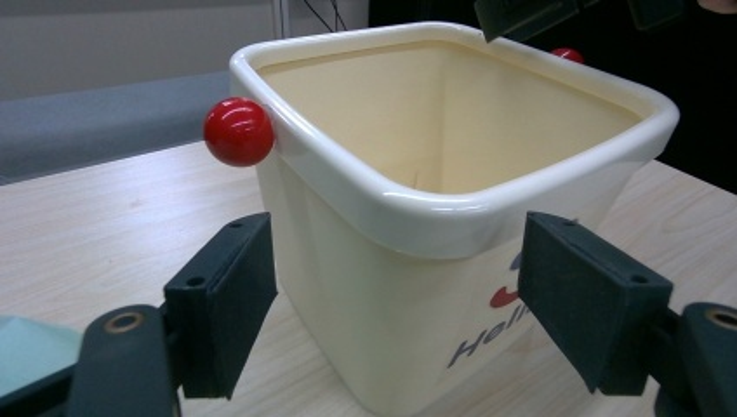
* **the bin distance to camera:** 0.279 metres
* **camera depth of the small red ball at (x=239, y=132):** 0.138 metres
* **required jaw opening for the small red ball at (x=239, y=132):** 0.024 metres
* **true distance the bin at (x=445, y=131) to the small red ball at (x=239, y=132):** 0.178 metres
